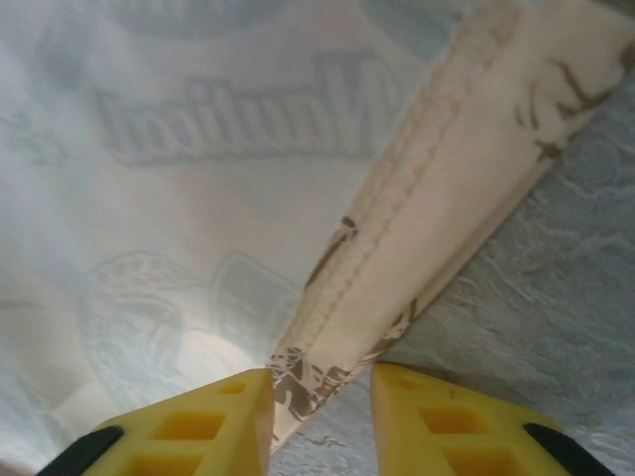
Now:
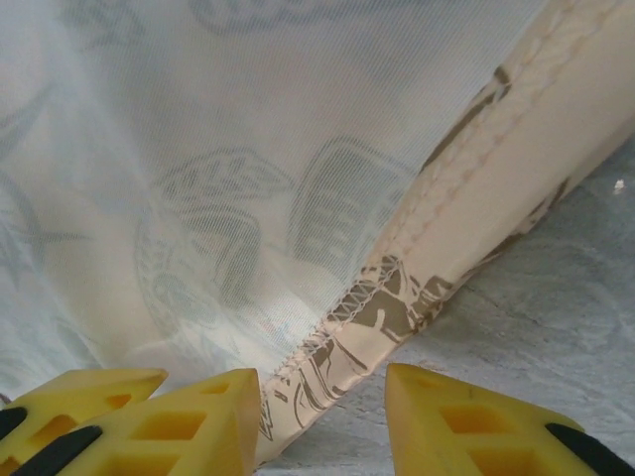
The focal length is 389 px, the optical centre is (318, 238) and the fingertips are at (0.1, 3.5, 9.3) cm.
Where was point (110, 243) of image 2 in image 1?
[57, 313]
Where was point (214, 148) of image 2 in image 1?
[136, 248]
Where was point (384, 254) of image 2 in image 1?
[289, 346]
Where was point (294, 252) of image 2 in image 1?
[215, 334]
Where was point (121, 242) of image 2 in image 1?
[66, 313]
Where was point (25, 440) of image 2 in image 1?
out of view
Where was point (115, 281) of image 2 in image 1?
[63, 344]
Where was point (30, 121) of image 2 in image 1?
out of view
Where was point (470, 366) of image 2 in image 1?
[364, 445]
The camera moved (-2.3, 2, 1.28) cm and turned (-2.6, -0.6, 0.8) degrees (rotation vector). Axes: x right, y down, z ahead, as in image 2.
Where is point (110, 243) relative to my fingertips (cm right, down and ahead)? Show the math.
In image 1: (57, 313)
Lens distortion: small
Without the rotation = (57, 313) rotated by (2.6, 0.6, -0.8) degrees = (66, 298)
Parallax in y = 298 - 243 = 55 px
Pixels from centre = 298 - 238 = 60 px
Depth = (focal length * move down - pixels from centre * move ahead) / parallax = (389 * 2 - 60 * 1.28) / 55 = (778 - 76.8) / 55 = 701.2 / 55 = 12.7 cm
Right of the camera = (x - centre x) * depth / focal length = (110 - 318) * 12.7 / 389 = -6.8 cm
Down from the camera = (y - centre y) * depth / focal length = (243 - 238) * 12.7 / 389 = 0.2 cm
Offset = (right, down, depth) - fingertips = (-6.8, 0.2, 12.7) - (0.1, 3.5, 9.3) = (-6.9, -3.3, 3.4) cm
If I closed now, would that point be between the fingertips? no
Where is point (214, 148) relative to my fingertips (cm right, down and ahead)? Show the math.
In image 1: (136, 248)
Lens distortion: small
Without the rotation = (136, 248) rotated by (2.6, 0.6, -0.8) degrees = (141, 233)
Parallax in y = 233 - 148 = 85 px
Pixels from centre = 233 - 238 = -5 px
Depth = (focal length * move down - pixels from centre * move ahead) / parallax = (389 * 2 - (-5) * 1.28) / 85 = (778 - (-6.4)) / 85 = 784.4 / 85 = 9.2 cm
Right of the camera = (x - centre x) * depth / focal length = (214 - 318) * 9.2 / 389 = -2.5 cm
Down from the camera = (y - centre y) * depth / focal length = (148 - 238) * 9.2 / 389 = -2.1 cm
Offset = (right, down, depth) - fingertips = (-2.5, -2.1, 9.2) - (0.1, 3.5, 9.3) = (-2.6, -5.6, -0.1) cm
If I closed now, would that point be between the fingertips? no
